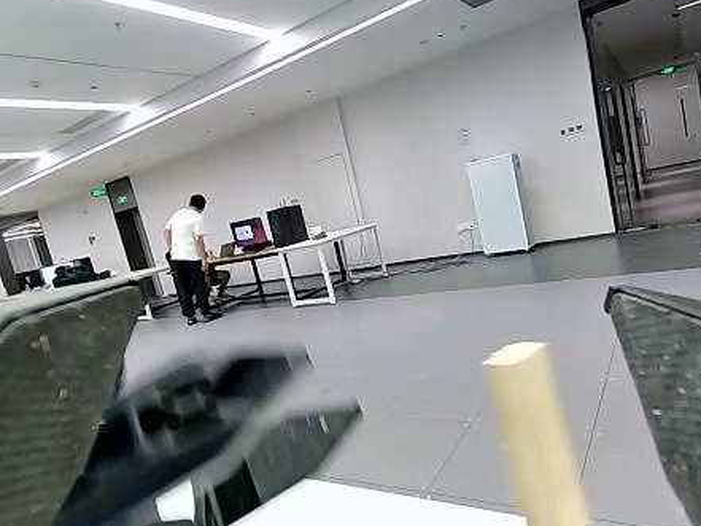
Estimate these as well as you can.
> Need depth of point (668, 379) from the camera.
Roughly 76 mm.
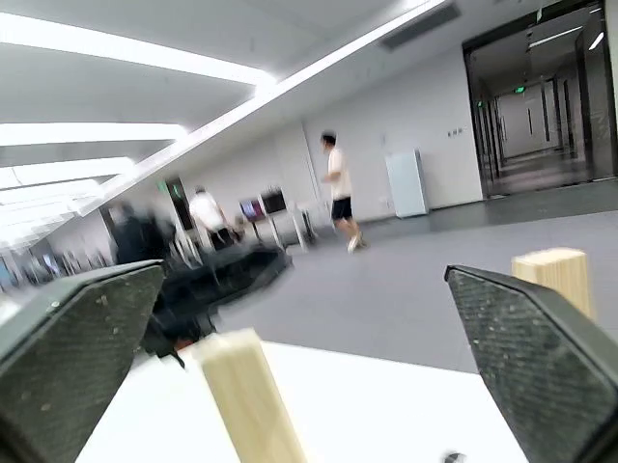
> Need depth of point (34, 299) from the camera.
Roughly 67 mm.
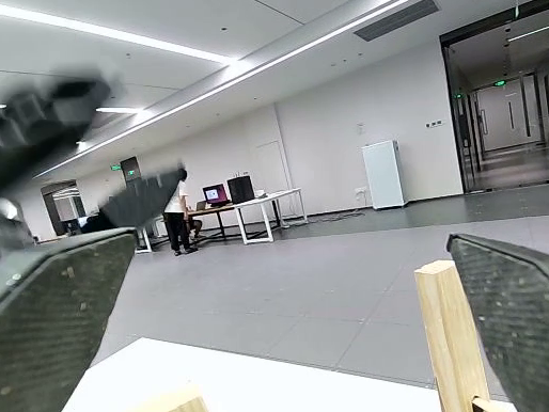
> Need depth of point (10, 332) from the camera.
Roughly 56 mm.
